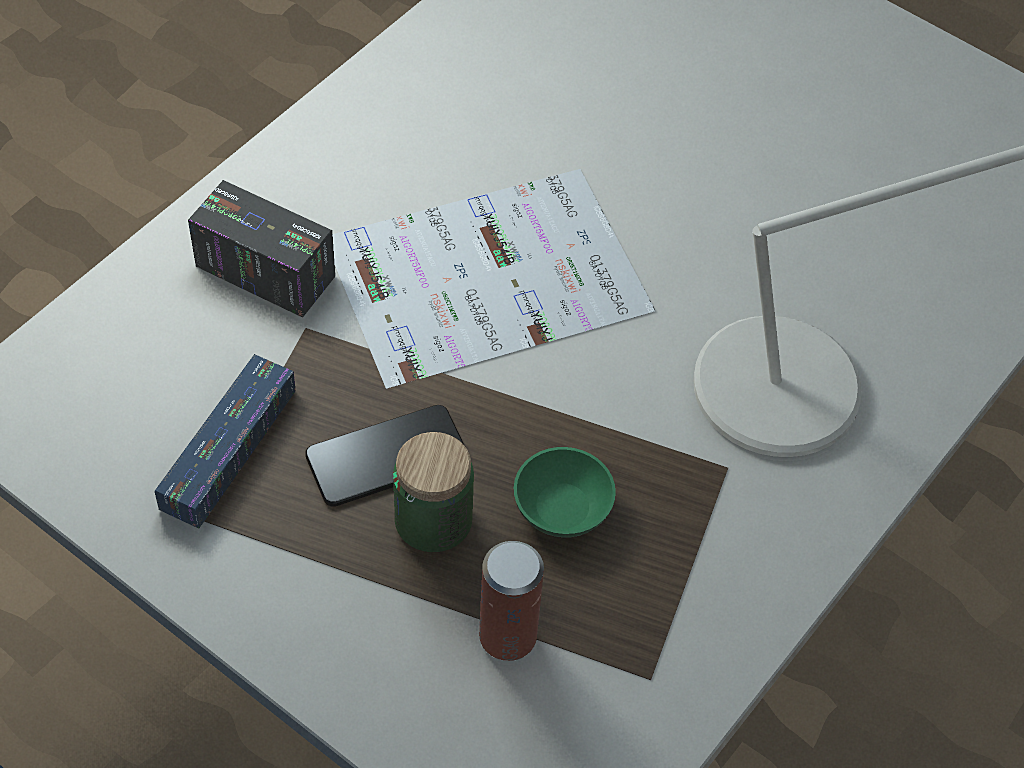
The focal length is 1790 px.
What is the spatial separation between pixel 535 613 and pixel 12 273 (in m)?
1.35

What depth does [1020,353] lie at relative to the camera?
6.096 feet

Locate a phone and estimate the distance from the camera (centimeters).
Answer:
(370, 454), 174.5 centimeters

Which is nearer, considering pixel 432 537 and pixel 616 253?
pixel 432 537

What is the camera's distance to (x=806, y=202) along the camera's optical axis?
1.97m

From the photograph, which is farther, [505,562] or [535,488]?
[535,488]

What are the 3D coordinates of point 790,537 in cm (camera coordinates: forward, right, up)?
(172.0, 26.8, -14.8)

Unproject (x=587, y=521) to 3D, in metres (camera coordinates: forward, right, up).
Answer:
(1.712, 0.072, -0.132)

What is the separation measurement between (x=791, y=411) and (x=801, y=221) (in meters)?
0.26

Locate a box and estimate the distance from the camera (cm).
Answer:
[262, 248], 180.2 cm

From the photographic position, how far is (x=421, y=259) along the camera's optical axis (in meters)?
1.90

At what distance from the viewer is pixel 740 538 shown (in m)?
1.72

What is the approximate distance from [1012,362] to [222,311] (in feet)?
2.69

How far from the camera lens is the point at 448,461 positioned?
1.63 m

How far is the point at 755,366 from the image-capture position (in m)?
1.81

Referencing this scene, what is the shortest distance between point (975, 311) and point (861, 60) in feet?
1.24

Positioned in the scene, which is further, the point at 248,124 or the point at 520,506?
the point at 248,124

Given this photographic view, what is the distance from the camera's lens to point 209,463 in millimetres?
1700

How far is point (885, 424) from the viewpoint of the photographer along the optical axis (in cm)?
180.0
